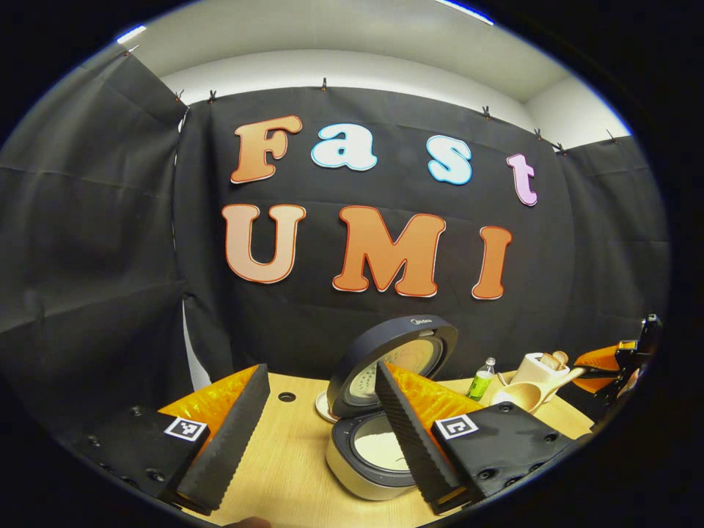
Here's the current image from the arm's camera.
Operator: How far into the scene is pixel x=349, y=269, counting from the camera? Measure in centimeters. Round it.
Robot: 77 cm.
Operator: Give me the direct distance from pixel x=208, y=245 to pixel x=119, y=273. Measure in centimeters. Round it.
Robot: 40 cm.
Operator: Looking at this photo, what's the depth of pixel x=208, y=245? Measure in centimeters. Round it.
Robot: 80 cm.
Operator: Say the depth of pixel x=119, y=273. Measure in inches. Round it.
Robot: 18 in.
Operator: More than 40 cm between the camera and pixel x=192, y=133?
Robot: Yes.
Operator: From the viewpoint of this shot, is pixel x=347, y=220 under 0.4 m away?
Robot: No.
